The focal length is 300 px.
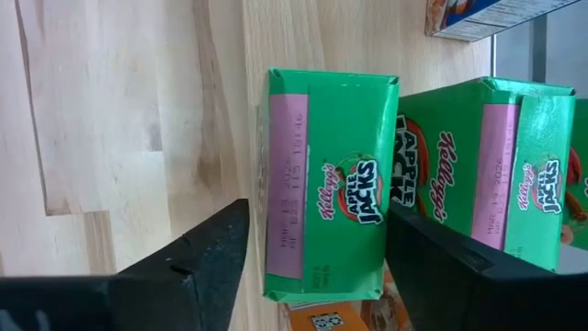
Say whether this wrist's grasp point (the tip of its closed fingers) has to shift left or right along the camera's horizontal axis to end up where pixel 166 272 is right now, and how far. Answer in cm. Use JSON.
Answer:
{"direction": "left", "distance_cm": 3.5}

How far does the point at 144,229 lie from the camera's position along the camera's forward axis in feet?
0.78

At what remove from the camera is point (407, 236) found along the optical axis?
0.08 meters

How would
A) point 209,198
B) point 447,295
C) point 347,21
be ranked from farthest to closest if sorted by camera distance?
point 209,198 → point 347,21 → point 447,295

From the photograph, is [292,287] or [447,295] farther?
[292,287]

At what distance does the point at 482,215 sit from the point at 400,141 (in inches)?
2.12

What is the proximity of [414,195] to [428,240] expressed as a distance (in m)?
0.06

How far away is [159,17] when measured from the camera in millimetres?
226

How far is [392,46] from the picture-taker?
22.1 centimetres

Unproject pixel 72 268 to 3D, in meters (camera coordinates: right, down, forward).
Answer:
(-0.172, 0.082, 0.230)

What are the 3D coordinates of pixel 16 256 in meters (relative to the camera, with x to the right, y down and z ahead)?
(-0.207, 0.070, 0.222)

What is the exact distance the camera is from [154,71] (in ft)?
0.75

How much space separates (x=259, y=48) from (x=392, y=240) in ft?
0.52

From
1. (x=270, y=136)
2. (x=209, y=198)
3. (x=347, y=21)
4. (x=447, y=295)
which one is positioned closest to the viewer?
(x=447, y=295)

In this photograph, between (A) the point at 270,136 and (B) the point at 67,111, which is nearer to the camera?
(A) the point at 270,136

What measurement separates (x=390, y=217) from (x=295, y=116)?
1.72 inches

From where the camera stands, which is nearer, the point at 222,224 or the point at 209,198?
the point at 222,224

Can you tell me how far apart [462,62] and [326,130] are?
20.3 cm

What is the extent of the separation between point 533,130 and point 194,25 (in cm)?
22.7

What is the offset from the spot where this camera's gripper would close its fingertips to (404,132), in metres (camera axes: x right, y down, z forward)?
(0.043, -0.033, 0.034)

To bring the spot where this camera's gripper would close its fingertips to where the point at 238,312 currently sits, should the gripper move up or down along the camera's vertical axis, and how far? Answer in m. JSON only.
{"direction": "down", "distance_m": 0.112}

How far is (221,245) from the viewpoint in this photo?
75mm

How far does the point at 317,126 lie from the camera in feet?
0.29

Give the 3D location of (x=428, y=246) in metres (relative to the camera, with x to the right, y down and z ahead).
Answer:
(0.034, 0.021, 0.074)

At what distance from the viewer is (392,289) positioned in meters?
0.21

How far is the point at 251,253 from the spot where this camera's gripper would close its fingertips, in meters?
0.17

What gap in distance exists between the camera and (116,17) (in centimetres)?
22.0
